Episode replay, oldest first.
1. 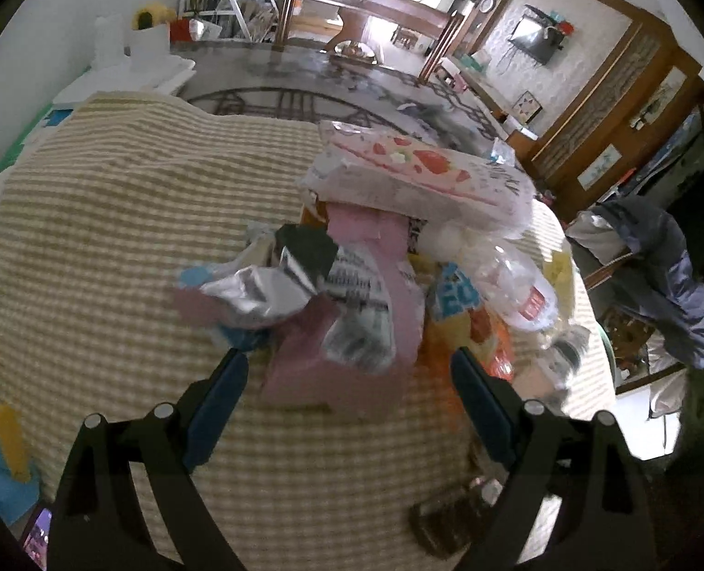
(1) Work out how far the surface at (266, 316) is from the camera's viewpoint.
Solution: roughly 12.0 centimeters
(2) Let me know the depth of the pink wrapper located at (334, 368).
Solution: roughly 12.3 centimeters
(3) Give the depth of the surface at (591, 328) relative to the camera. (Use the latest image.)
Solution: roughly 31.4 centimeters
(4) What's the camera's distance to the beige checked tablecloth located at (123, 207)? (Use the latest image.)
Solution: roughly 16.2 centimeters
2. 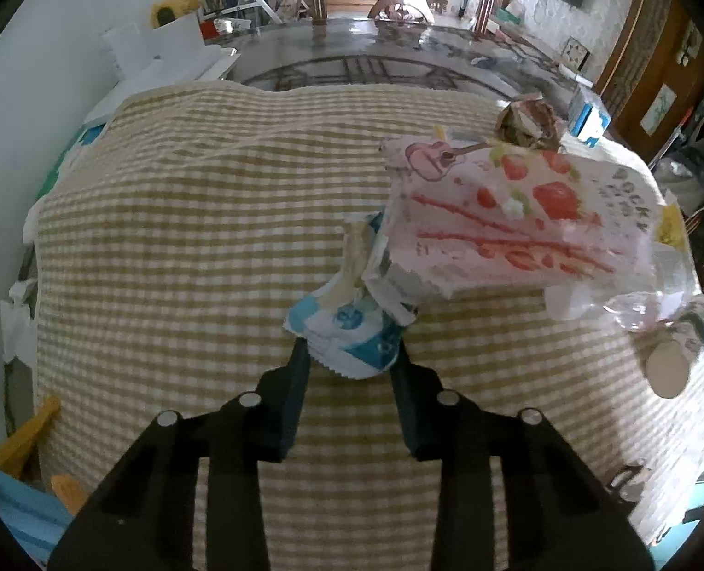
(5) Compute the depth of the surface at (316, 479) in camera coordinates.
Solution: roughly 11.1 centimeters
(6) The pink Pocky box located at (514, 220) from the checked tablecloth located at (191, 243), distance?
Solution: roughly 17.3 centimeters
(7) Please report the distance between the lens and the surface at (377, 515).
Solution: roughly 10.4 centimeters
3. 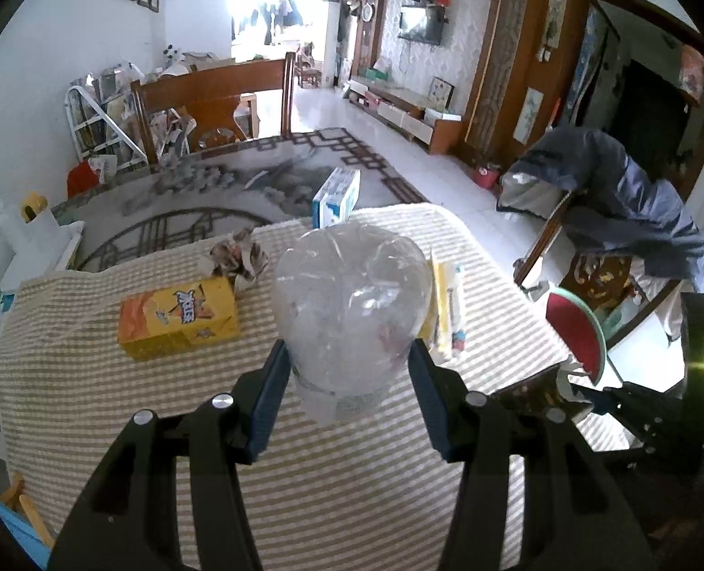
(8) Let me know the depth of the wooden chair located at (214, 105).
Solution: roughly 52.1 centimeters
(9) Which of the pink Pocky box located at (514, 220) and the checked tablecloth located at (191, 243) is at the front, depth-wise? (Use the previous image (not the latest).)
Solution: the pink Pocky box
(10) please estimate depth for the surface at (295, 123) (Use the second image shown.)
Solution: roughly 20.1 centimeters
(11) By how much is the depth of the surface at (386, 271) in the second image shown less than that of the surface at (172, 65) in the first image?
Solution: 12.7 centimeters
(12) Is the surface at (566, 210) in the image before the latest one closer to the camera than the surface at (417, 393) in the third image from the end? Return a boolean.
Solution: true
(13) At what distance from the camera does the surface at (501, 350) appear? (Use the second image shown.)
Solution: roughly 13.7 centimeters
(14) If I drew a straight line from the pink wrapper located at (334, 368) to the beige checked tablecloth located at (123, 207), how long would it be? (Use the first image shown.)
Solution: roughly 20.1 centimeters
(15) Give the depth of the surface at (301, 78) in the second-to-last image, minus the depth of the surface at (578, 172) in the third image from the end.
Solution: -144.0 centimeters
